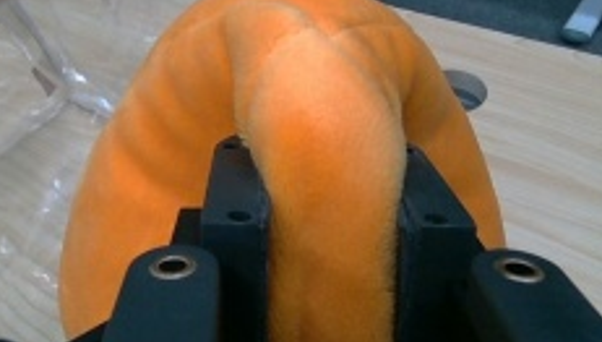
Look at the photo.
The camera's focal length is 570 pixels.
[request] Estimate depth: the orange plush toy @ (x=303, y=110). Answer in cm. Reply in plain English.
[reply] From where the picture was taken, the orange plush toy @ (x=303, y=110) is about 8.3 centimeters away.
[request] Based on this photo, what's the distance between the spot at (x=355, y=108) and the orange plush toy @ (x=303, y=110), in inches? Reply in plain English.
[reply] The actual distance between the spot at (x=355, y=108) and the orange plush toy @ (x=303, y=110) is close to 0.3 inches.
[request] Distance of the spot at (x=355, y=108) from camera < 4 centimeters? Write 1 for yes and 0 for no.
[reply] 0
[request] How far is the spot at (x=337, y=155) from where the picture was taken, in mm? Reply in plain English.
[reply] The camera sees the spot at (x=337, y=155) at a depth of 81 millimeters.
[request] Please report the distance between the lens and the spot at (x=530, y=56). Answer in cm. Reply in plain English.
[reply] Looking through the camera, the spot at (x=530, y=56) is about 43.6 centimeters away.
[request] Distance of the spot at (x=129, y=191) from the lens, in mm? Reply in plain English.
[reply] From the lens, the spot at (x=129, y=191) is about 125 millimeters away.
